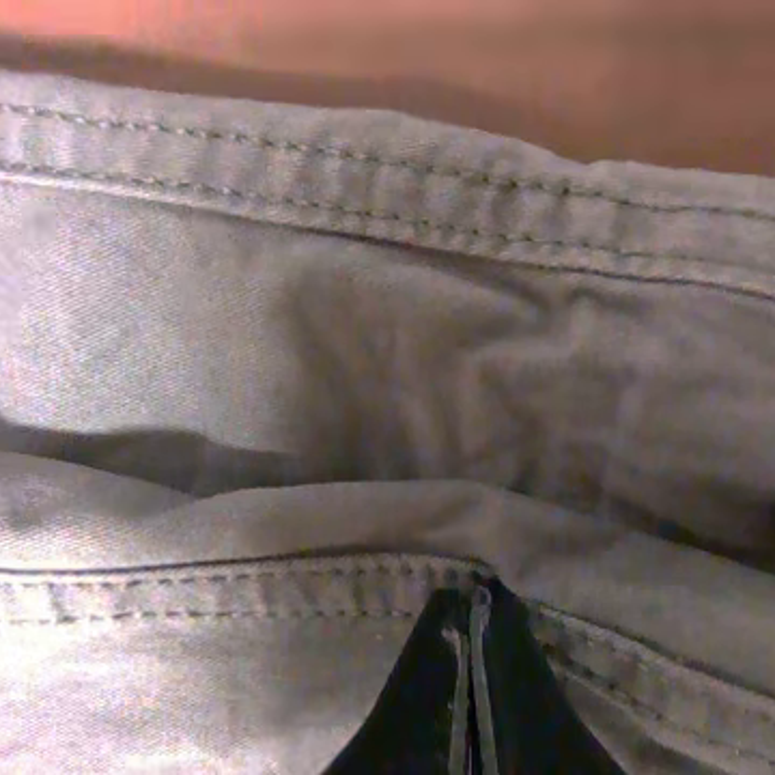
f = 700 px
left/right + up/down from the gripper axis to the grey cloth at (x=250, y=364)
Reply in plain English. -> Go 32 mm to the left and 30 mm up.
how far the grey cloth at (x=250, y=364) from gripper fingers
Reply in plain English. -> 51 mm.
